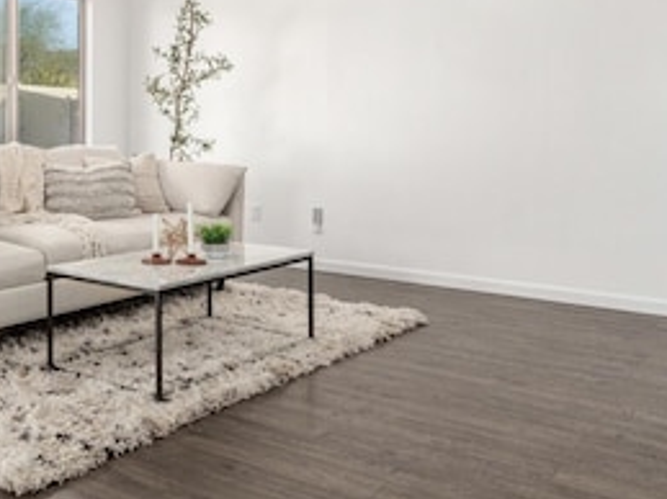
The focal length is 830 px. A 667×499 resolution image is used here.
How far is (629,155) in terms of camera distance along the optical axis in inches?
204

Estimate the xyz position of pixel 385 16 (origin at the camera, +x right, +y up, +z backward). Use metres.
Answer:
(0.34, 1.61, -5.77)

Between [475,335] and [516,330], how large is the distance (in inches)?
10.8

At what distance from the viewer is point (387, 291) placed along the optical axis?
5484 millimetres

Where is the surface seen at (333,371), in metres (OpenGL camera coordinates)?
(-0.02, -0.51, -3.73)

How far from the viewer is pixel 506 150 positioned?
551cm

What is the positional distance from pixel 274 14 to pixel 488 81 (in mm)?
1678

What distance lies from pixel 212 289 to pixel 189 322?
500mm

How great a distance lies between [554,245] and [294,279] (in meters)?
1.58

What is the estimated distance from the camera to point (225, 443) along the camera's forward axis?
2838 millimetres

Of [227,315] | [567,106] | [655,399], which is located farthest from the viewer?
[567,106]

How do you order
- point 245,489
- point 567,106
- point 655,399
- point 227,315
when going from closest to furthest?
point 245,489
point 655,399
point 227,315
point 567,106

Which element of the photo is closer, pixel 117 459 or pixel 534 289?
pixel 117 459

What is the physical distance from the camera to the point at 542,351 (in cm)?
429

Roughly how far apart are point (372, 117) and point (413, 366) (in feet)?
8.06

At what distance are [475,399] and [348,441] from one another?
2.35 ft

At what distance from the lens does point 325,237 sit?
20.2ft

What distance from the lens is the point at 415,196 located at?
580 cm

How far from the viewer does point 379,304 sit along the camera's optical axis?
503 cm

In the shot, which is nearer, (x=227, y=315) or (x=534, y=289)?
(x=227, y=315)

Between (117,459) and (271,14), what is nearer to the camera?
(117,459)

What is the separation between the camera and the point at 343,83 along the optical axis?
5963mm

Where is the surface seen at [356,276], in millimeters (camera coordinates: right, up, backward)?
(129, -173, -5991)
